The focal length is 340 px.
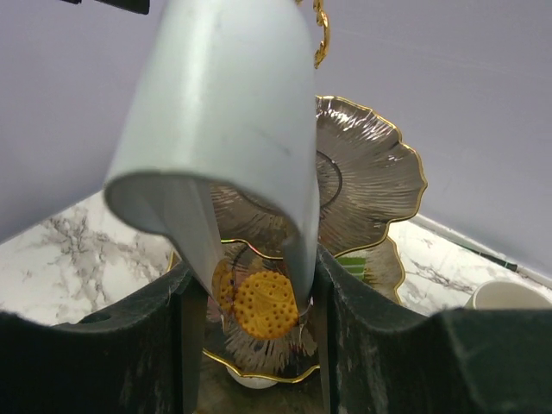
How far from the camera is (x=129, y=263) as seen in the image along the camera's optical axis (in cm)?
46.8

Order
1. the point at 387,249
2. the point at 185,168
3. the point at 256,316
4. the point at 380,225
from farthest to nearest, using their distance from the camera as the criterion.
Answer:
1. the point at 387,249
2. the point at 380,225
3. the point at 256,316
4. the point at 185,168

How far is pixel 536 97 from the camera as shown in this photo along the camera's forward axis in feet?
1.237

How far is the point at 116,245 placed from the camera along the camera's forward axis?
19.36 inches

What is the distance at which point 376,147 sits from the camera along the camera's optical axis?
247 mm

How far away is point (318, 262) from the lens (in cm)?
12.4

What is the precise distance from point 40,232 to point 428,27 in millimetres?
610

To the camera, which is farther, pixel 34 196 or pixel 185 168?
pixel 34 196

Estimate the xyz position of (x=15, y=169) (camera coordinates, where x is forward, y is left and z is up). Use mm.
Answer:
(504, 397, 60)

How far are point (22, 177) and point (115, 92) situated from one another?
7.80 inches

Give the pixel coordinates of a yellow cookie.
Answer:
(262,304)

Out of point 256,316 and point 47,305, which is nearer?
point 256,316

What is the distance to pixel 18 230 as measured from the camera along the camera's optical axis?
544 mm

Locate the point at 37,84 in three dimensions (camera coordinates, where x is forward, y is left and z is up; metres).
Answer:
(0.479, 0.346, 0.180)

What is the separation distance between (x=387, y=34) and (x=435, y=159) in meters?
0.187

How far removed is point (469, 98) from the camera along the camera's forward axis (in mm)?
422

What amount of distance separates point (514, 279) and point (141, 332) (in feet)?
1.728

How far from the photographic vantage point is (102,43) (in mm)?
523
